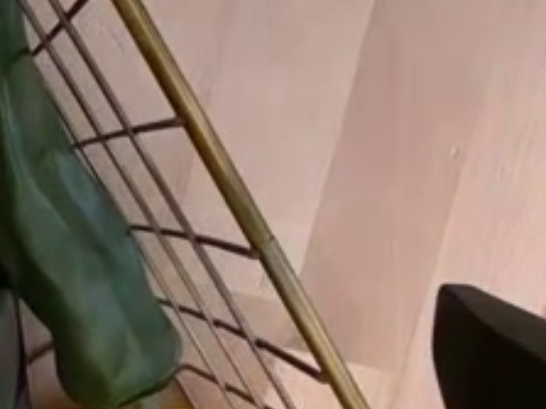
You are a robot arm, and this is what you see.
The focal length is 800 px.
Is the spot at pixel 385,255 further back in the scene than the spot at pixel 121,402? Answer: Yes
Let me know the depth of the spot at pixel 493,224. Roughly is fine. Spell it out. Answer: Three hundred three millimetres
Does the spot at pixel 74,300 sit beyond the 400 millimetres mark from the camera? Answer: No
Which is the more faraway one, the spot at pixel 466,253 or the spot at pixel 20,128? Answer: The spot at pixel 466,253
